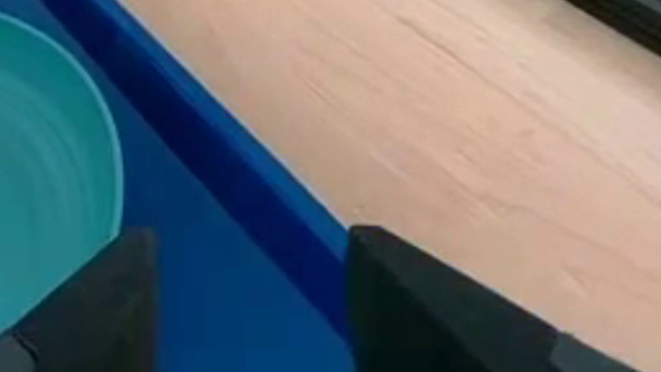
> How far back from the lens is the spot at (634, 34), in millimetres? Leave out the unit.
383
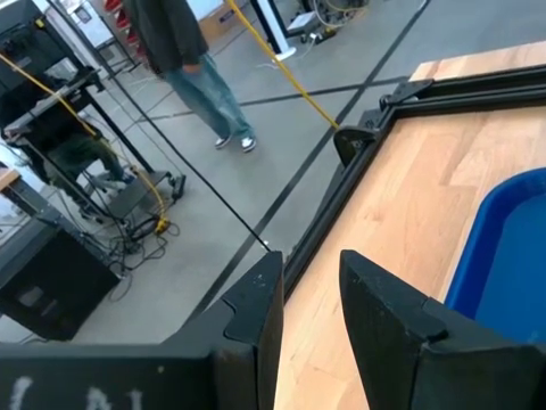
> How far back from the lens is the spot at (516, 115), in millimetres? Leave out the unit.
470
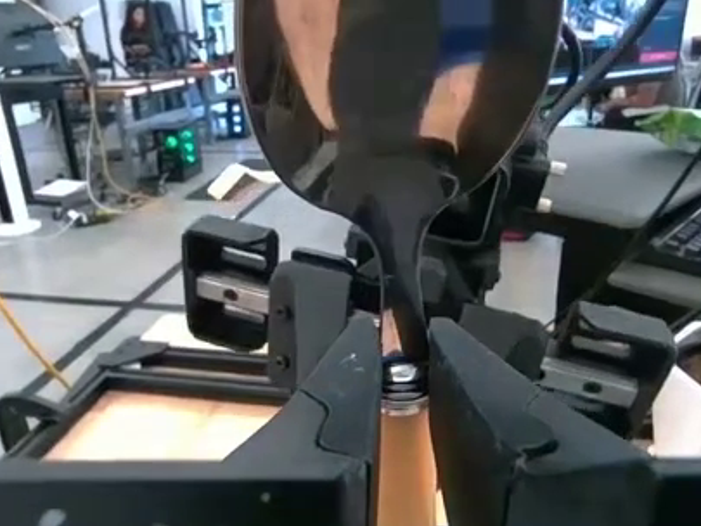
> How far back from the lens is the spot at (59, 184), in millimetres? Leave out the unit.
4379
